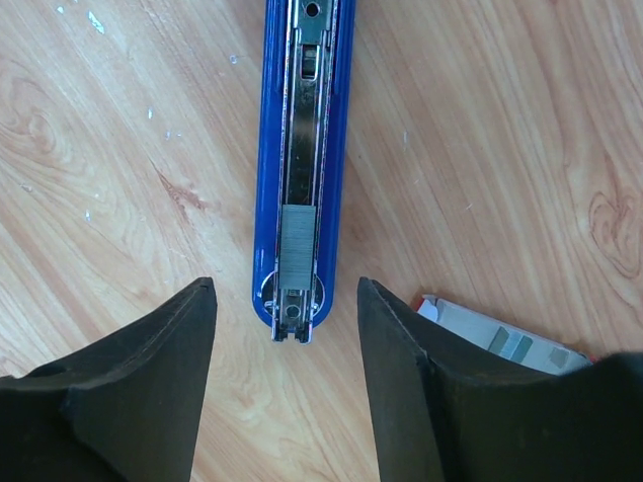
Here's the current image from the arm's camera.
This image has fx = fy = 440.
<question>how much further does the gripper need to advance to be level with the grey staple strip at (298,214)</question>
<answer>27 mm</answer>
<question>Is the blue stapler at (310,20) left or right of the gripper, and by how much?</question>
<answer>13 mm right</answer>
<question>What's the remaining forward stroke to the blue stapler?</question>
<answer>60 mm</answer>
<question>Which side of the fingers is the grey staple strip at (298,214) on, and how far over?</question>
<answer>10 mm right</answer>
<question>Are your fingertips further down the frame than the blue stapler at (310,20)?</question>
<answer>yes</answer>
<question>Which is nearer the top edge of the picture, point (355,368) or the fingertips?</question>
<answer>the fingertips</answer>
